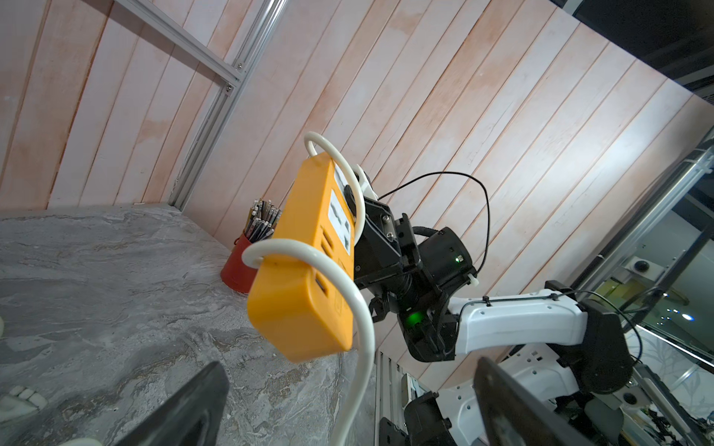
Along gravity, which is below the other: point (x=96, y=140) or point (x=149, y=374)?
point (x=149, y=374)
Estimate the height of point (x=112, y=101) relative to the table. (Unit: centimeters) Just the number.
19.9
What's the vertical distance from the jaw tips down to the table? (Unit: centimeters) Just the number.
30.6
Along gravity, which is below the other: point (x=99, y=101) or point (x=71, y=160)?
point (x=71, y=160)
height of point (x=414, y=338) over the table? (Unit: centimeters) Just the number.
24.2
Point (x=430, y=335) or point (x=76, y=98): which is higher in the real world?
point (x=430, y=335)
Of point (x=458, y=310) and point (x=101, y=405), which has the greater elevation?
point (x=458, y=310)
